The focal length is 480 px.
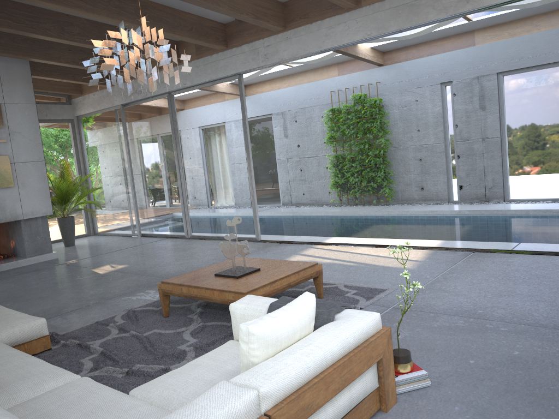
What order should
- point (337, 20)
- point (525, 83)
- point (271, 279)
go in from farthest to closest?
point (525, 83), point (337, 20), point (271, 279)

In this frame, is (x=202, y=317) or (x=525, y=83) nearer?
(x=202, y=317)

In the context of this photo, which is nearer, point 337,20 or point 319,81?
point 337,20

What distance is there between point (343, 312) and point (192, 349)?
4.91 feet

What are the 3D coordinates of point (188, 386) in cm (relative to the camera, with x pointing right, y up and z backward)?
(-44, -86, -235)

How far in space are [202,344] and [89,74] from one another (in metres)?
7.61

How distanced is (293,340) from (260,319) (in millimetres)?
206

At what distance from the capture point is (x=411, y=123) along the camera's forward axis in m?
10.4

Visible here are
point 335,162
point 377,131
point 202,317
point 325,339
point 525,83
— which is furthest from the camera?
point 335,162

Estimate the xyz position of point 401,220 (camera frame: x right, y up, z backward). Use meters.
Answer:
(2.29, -0.20, -9.07)

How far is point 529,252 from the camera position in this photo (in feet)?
17.7

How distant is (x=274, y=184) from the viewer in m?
13.2

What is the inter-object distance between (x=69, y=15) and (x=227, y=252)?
15.6 feet

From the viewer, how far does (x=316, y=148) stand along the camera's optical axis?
12.1 meters

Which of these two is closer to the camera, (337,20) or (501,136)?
(337,20)

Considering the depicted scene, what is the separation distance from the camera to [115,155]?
1024 centimetres

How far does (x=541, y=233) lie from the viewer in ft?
21.7

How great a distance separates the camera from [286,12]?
6.84m

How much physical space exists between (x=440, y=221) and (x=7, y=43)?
7.55 m

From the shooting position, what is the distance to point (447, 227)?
7853mm

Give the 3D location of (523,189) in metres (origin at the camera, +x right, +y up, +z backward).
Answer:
(4.67, 0.38, -9.26)

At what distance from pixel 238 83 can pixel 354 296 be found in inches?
181

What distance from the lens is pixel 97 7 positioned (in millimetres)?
5945
